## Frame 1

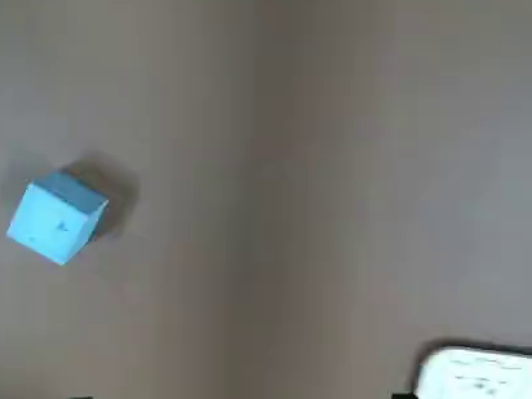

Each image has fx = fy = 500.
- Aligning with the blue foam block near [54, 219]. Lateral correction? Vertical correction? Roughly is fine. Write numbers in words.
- left eight inches / up one inch
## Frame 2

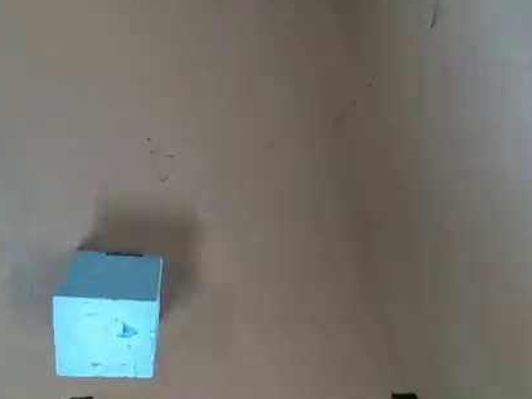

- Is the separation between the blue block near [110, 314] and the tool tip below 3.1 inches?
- no
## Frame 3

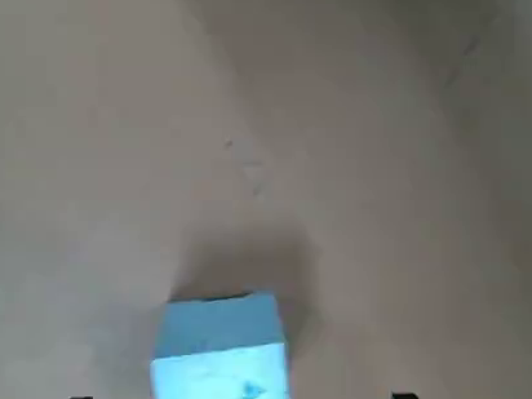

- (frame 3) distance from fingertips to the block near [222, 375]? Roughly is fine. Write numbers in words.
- three inches
